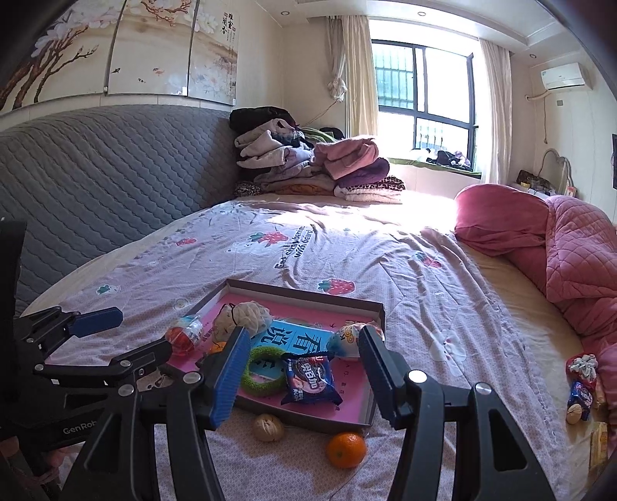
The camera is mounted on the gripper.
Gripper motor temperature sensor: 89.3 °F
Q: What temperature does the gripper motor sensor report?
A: 89.3 °F
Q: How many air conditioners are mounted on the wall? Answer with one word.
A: One
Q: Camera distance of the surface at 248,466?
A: 0.6 ft
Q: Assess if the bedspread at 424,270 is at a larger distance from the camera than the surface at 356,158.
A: no
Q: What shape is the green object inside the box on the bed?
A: It is shaped like a ring.
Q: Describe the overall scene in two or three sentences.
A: Black robot grippers reach over a bed in a bright bedroom, where a shallow box holds several small items, including a dark blue packet. A pile of folded clothes and fabric sits at the far end of the bed near a curtained window. A pink quilt is bunched up on the right, and floral artwork hangs on the left wall.
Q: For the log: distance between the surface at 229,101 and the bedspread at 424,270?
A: 6.1 ft
